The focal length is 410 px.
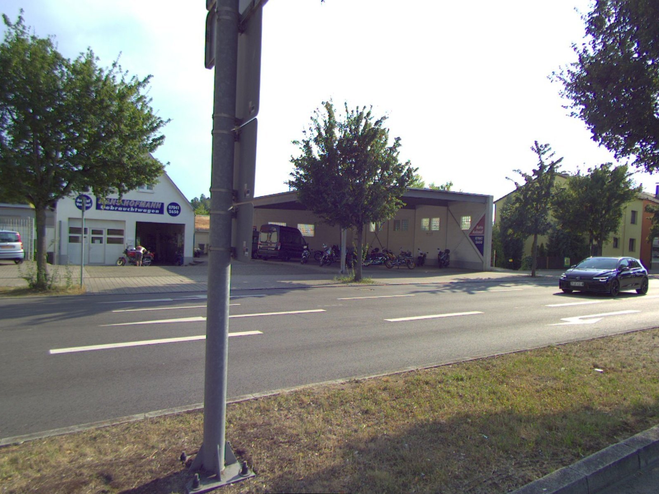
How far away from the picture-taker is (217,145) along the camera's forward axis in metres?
2.34

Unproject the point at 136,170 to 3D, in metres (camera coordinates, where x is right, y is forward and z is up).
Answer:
(-6.33, 13.00, 2.41)

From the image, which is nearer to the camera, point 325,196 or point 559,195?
point 325,196

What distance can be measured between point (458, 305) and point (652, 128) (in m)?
6.10

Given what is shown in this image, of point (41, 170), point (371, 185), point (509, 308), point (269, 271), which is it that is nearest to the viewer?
point (509, 308)

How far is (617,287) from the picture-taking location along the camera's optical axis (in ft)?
58.4

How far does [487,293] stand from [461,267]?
588 inches

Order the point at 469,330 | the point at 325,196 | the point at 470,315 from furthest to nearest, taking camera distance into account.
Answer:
the point at 325,196 → the point at 470,315 → the point at 469,330

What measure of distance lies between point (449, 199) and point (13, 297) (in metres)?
29.0

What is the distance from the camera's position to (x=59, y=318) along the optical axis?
782 centimetres

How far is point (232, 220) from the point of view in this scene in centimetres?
239

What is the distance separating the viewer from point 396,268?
26.3 metres

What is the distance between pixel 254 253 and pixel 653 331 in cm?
2919

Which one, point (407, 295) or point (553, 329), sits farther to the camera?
point (407, 295)

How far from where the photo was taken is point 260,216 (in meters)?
41.0

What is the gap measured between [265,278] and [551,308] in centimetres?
1064

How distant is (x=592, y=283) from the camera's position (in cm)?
1596

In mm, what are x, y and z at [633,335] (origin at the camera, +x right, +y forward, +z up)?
(4937, 6848, -1391)

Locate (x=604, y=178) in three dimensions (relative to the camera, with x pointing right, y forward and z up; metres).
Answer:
(19.18, 29.40, 4.64)

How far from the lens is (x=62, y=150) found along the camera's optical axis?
13.9 metres

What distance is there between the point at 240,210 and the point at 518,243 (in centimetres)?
4248

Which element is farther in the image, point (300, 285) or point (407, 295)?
point (300, 285)

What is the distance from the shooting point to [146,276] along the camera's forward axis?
15802 mm
